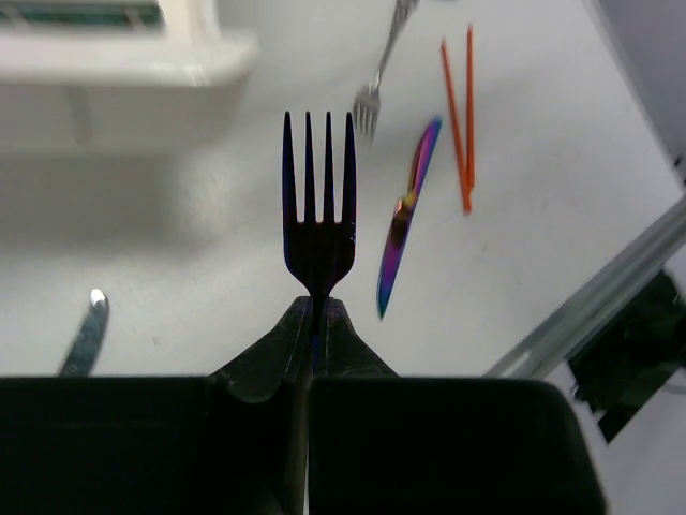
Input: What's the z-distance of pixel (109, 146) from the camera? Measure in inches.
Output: 13.4 in
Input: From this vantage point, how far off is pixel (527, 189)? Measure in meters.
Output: 0.480 m
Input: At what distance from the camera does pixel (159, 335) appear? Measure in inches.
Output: 13.2 in
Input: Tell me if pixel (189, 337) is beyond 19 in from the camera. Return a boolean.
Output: False
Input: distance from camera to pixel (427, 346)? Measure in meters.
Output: 0.413 m
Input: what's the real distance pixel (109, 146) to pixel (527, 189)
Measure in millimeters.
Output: 428 mm
